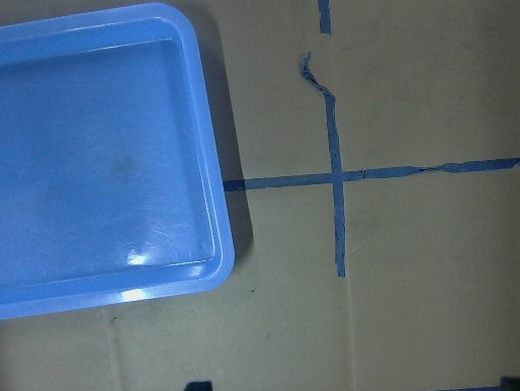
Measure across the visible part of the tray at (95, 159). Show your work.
True size: about 26.7 cm
Opposite edges: (76, 14), (116, 303)
Size in pixels = sqrt((116 - 76)^2 + (303 - 14)^2) = 292 px
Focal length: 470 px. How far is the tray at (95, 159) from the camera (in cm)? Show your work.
Distance from the camera = focal length * true size / size in pixels = 470 * 26.7 / 292 = 43.0 cm
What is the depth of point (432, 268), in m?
0.48
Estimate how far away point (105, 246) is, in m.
0.48
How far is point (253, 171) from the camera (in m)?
0.46
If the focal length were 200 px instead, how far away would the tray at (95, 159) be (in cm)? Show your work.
Distance from the camera = focal length * true size / size in pixels = 200 * 26.7 / 292 = 18.3 cm
